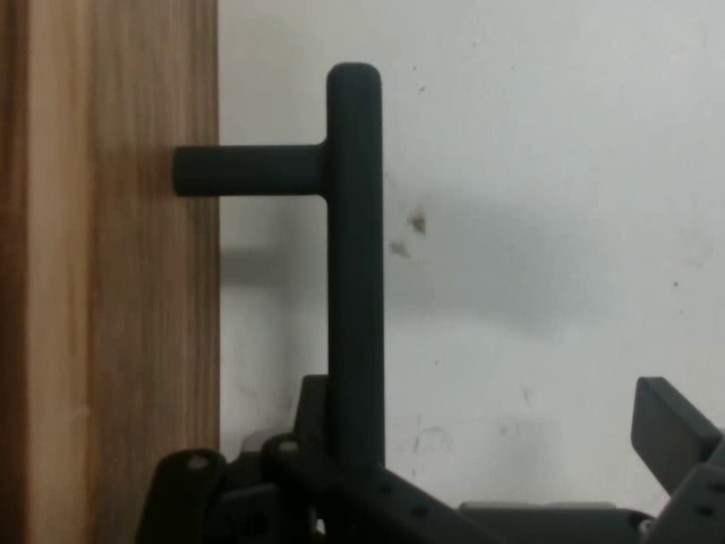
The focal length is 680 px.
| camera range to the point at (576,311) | 0.25 meters |
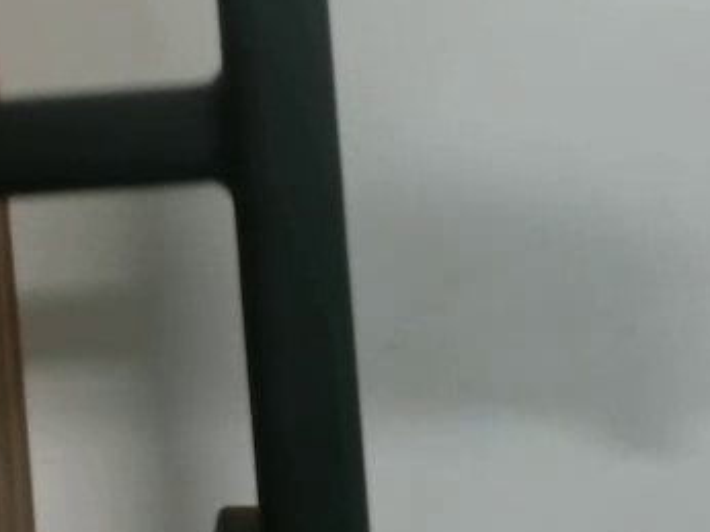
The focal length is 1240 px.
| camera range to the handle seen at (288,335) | 0.13 meters |
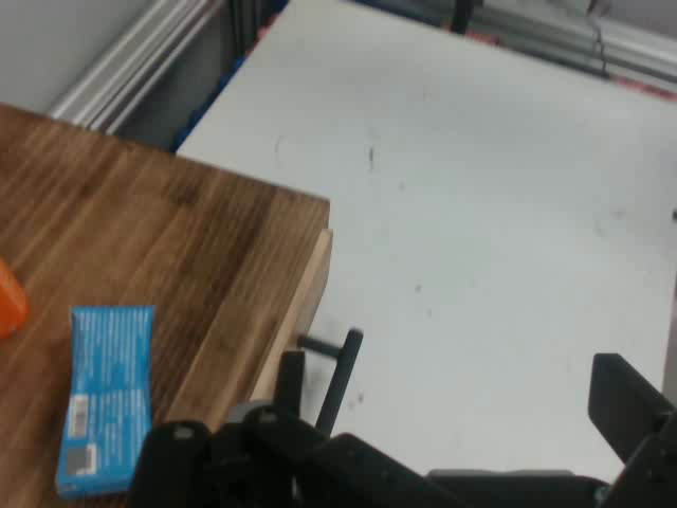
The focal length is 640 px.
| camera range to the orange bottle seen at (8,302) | 0.47 meters |
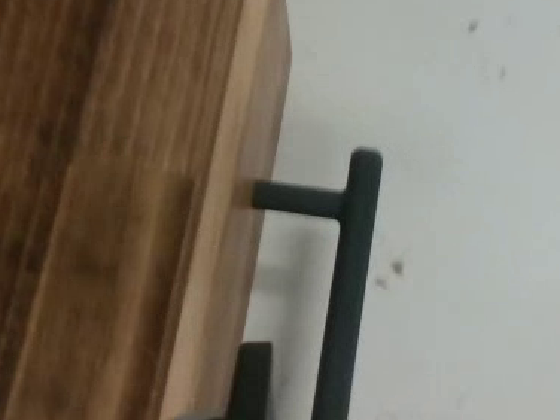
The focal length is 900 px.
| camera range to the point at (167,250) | 0.34 meters |
